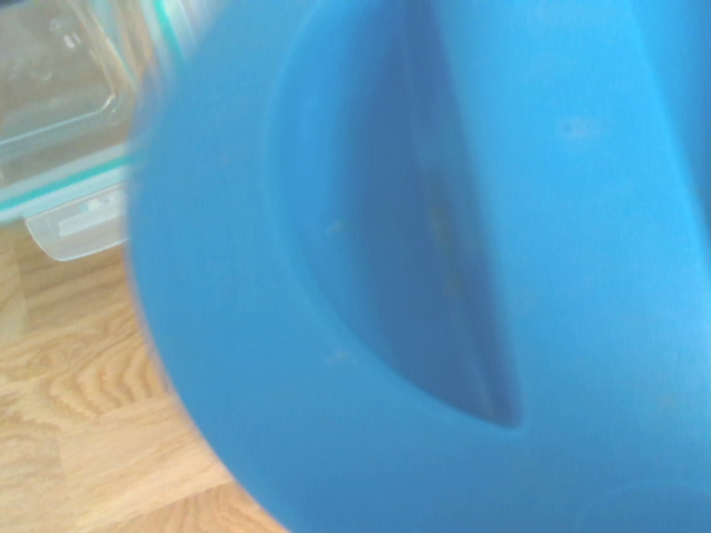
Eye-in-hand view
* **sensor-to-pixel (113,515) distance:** 31.6 cm.
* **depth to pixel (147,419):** 32.7 cm.
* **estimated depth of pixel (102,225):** 29.7 cm.
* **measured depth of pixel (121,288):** 34.4 cm.
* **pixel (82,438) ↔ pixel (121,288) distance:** 7.4 cm.
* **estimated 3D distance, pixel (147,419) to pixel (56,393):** 4.7 cm.
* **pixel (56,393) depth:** 33.0 cm.
